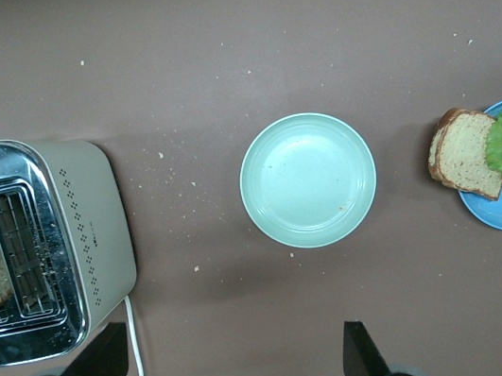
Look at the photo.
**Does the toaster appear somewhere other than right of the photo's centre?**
yes

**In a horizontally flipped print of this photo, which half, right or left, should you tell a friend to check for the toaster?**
right

